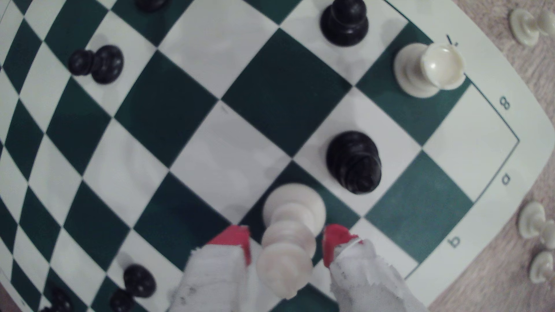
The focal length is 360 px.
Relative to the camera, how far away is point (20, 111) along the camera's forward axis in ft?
0.46

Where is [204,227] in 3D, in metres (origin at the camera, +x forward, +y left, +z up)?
(0.144, 0.036, -0.027)

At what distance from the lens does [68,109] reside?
13.8cm

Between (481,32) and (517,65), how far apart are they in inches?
0.97

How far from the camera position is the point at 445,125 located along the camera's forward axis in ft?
0.43

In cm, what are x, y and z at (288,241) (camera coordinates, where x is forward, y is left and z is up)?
(10.1, 0.1, -2.3)

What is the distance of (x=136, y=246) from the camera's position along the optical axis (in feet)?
0.49

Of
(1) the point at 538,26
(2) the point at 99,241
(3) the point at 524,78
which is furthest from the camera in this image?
(2) the point at 99,241

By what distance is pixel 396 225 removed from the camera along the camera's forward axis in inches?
5.47

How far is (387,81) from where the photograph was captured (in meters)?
0.13

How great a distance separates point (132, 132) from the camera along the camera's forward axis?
5.45 inches

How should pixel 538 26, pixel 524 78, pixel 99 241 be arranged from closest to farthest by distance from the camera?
pixel 538 26 < pixel 524 78 < pixel 99 241

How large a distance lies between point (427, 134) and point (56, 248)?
0.20 m

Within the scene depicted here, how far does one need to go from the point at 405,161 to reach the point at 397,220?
0.081ft

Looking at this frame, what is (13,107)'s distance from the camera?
0.459 ft

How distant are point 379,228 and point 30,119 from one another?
7.31 inches

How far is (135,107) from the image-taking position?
0.14m

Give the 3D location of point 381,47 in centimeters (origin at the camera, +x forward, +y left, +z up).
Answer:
(12.7, -3.5, 4.5)

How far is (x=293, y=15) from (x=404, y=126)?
6.0cm

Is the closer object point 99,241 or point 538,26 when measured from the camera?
point 538,26

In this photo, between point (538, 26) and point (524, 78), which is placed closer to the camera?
point (538, 26)
